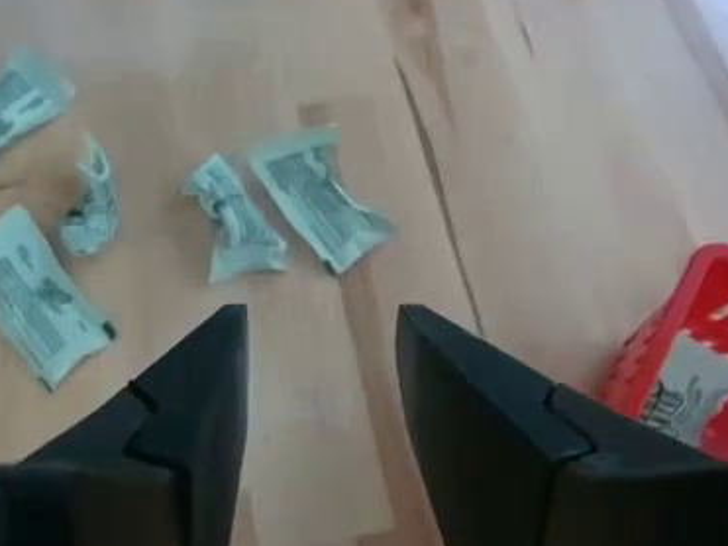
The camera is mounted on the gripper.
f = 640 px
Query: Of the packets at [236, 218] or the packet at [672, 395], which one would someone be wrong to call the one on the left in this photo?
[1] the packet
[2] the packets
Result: 1
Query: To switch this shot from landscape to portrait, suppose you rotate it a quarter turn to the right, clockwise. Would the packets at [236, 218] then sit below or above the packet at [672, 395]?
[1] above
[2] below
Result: 1
